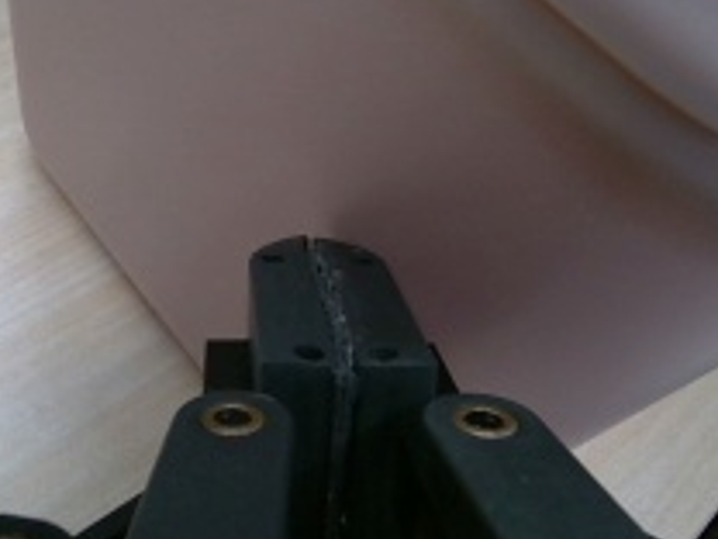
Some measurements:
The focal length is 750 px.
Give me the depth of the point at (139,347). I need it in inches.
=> 6.8 in.
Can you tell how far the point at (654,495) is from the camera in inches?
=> 7.6 in.
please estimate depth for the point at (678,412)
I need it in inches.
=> 8.2 in.
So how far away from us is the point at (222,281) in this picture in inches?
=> 5.7 in.
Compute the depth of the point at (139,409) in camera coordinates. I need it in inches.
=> 6.4 in.
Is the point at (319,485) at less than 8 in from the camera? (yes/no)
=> Yes.
